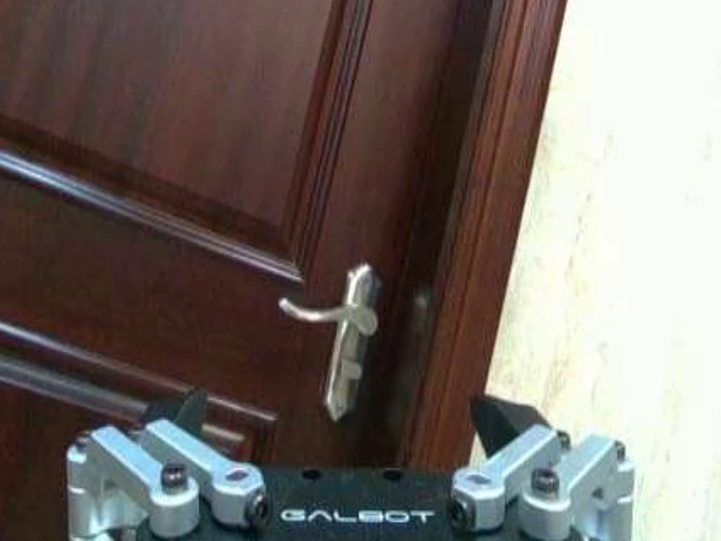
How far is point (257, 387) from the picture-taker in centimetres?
66.9

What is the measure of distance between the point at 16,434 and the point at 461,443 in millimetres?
493

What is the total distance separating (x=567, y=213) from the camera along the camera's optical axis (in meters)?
0.67

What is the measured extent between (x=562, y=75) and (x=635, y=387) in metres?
0.29

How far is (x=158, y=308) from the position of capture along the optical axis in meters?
0.63

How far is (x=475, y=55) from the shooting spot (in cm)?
65.8

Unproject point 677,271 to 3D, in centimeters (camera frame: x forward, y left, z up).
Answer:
(71.2, -38.6, 0.1)

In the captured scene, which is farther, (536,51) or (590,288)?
(590,288)

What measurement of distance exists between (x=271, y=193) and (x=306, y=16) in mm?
170

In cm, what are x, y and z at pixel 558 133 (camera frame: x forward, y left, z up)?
(65.7, -22.8, 12.0)

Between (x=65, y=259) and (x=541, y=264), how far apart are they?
21.43 inches

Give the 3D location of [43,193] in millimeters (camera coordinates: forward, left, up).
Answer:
(589, 356, 65)

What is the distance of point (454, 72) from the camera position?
695mm

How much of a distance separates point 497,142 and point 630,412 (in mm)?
301

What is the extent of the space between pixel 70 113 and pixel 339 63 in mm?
321

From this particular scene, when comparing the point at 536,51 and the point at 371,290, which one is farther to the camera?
the point at 371,290

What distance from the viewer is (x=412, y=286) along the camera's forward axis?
0.67 m

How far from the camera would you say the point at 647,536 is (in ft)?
2.35

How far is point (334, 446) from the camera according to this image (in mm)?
699

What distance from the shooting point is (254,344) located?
2.181 ft

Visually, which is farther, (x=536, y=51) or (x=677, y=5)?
(x=677, y=5)
